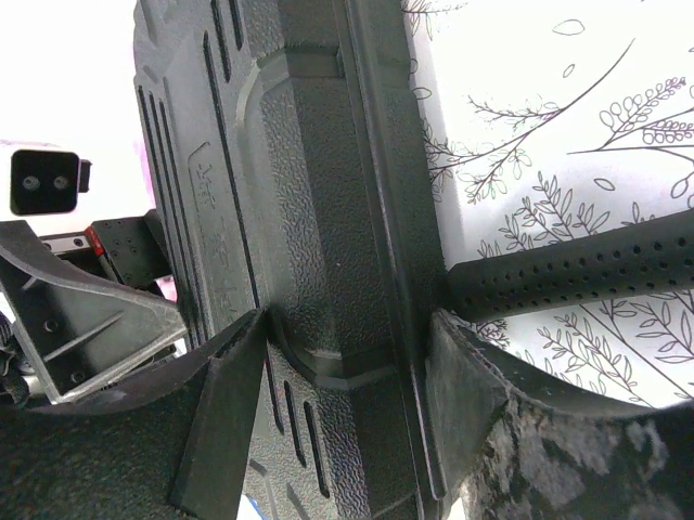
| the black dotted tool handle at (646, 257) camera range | 103 mm |
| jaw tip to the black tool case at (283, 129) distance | 66 mm |
